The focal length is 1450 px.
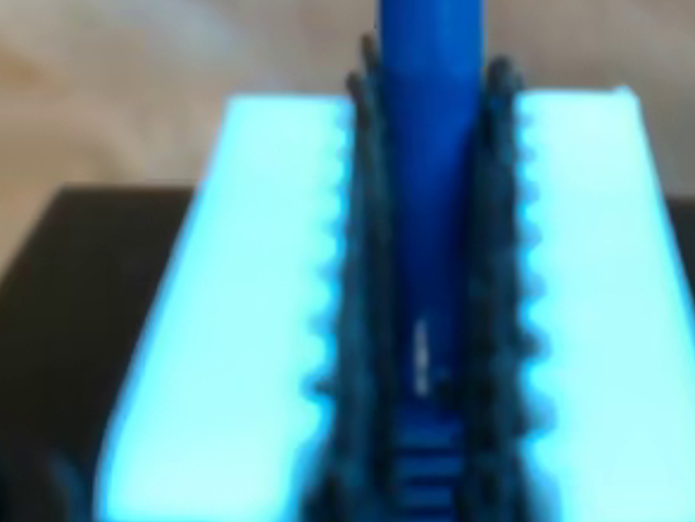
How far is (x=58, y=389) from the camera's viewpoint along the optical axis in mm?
81

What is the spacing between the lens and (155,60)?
0.926ft

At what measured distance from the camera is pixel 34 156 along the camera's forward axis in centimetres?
28.9

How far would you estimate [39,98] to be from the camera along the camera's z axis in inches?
11.26

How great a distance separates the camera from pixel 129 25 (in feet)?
0.918

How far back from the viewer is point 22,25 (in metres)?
0.282
